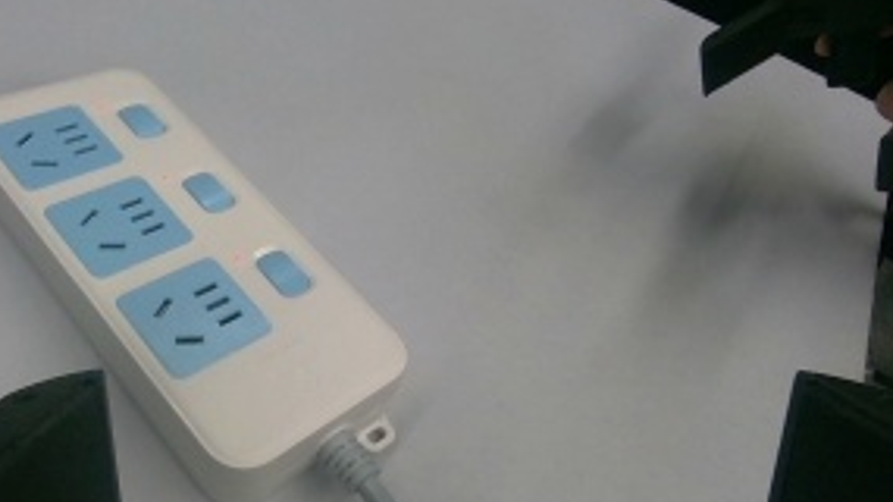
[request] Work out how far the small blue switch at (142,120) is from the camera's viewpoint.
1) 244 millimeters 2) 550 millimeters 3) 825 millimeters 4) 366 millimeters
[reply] 1
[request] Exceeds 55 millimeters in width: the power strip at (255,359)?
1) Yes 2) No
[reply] 1
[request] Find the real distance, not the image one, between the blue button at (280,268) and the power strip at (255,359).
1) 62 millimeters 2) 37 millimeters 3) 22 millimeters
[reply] 2
